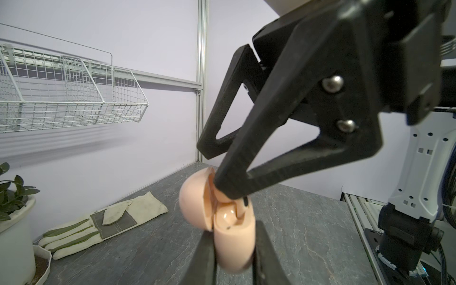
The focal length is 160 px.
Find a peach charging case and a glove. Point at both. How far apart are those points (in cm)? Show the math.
Peach charging case: pixel (222, 215), depth ~ 7.8 cm
Glove: pixel (75, 235), depth ~ 37.2 cm
Difference in the image plane ~ 39.9 cm
Depth difference = 37.2 - 7.8 = 29.4 cm
Straight-line distance = sqrt(difference in the image plane**2 + depth difference**2) = sqrt(39.9**2 + 29.4**2) = 49.6 cm
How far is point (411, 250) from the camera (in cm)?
32.9
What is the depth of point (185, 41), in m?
0.737
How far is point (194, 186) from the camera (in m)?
0.080
